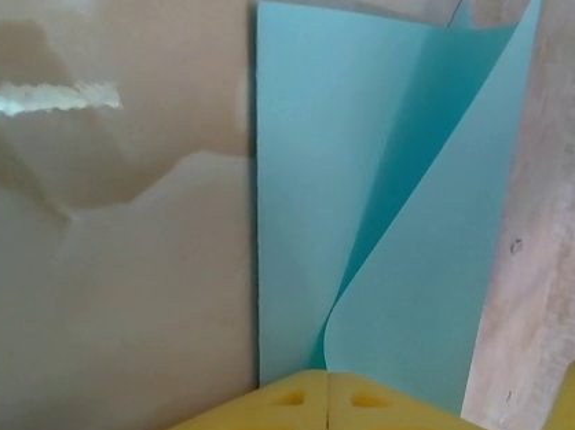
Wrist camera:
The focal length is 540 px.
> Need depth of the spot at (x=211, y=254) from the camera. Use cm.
7.6 cm.
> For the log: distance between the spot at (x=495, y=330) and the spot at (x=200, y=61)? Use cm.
15.9 cm.
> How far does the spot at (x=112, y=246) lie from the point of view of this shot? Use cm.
6.4 cm.
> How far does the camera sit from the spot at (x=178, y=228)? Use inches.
2.8 in.
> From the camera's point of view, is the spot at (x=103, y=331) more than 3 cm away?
Yes.
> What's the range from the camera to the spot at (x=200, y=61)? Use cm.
6.9 cm.
